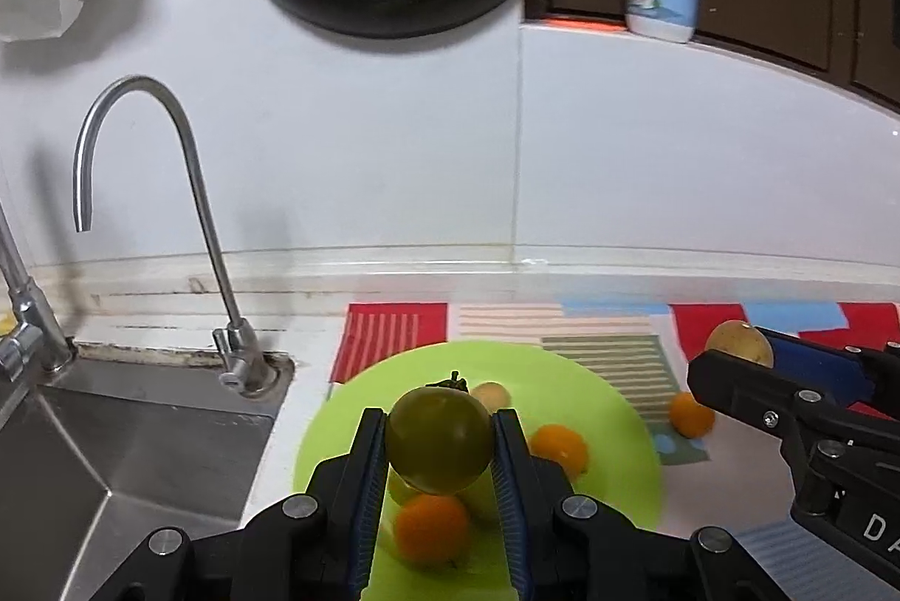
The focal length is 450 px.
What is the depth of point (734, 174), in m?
0.335
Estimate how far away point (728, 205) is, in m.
0.353
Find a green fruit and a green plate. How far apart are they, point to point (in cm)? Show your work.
Green fruit: at (437, 429), depth ~ 10.6 cm
Green plate: at (470, 599), depth ~ 19.1 cm
Offset across the image ~ 11.7 cm
Depth offset = 19.1 - 10.6 = 8.5 cm
Straight-line distance = sqrt(offset across the image**2 + depth offset**2) = sqrt(11.7**2 + 8.5**2) = 14.5 cm
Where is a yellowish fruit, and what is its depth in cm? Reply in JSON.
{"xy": [737, 335], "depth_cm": 12.8}
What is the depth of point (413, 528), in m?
0.201
